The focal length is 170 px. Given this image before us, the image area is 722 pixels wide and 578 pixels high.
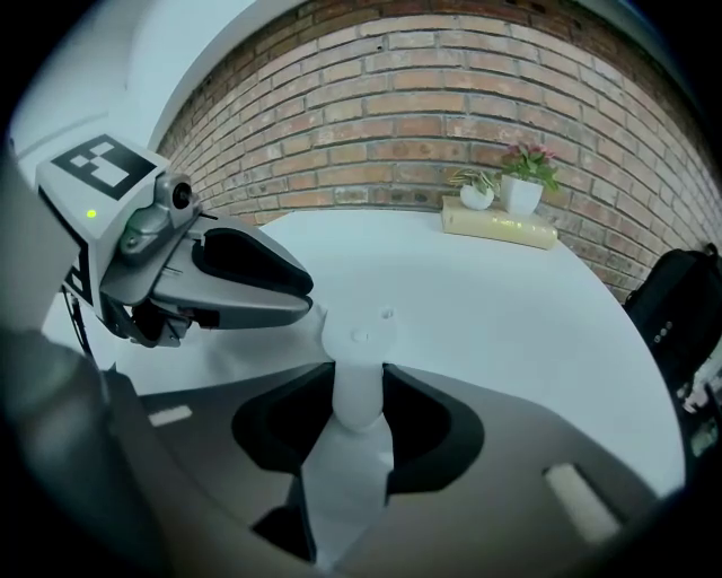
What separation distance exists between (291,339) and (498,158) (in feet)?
1.718

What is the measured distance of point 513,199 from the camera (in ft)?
0.769

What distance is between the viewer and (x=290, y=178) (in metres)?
0.492

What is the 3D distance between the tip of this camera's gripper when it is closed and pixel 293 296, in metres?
0.062

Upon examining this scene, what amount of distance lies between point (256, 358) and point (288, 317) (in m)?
0.065

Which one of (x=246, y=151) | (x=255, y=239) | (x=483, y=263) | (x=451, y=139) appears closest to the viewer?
(x=255, y=239)

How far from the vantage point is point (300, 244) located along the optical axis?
31.5cm

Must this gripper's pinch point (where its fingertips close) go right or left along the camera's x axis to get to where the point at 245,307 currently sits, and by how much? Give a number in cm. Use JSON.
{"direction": "left", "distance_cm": 6.3}

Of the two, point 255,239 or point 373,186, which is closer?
point 255,239

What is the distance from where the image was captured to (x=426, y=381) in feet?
0.245

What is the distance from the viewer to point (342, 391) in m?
0.095

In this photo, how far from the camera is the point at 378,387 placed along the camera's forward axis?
0.315ft

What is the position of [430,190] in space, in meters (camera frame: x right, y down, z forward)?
(0.171, -0.235, 0.384)

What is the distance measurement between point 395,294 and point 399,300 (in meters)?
0.011

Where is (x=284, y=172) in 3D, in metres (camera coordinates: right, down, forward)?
(-0.258, -0.369, 0.482)

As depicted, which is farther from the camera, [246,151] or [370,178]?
[246,151]

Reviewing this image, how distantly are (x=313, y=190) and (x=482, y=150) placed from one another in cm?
47.8

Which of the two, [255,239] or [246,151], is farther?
[246,151]

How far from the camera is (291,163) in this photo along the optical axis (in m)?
0.456

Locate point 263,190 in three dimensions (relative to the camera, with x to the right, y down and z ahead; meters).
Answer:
(-0.376, -0.353, 0.549)

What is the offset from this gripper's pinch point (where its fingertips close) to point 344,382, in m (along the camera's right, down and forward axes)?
(-0.004, 0.009, -0.009)

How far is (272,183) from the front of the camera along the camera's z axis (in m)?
0.521

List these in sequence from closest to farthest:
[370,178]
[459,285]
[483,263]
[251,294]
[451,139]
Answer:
[251,294] < [459,285] < [483,263] < [451,139] < [370,178]

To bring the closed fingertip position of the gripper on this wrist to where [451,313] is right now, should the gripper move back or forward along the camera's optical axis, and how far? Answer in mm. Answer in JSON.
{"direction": "forward", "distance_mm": 47}

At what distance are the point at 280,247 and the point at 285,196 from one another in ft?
1.724

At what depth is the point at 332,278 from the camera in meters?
0.217

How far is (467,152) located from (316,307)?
454 mm
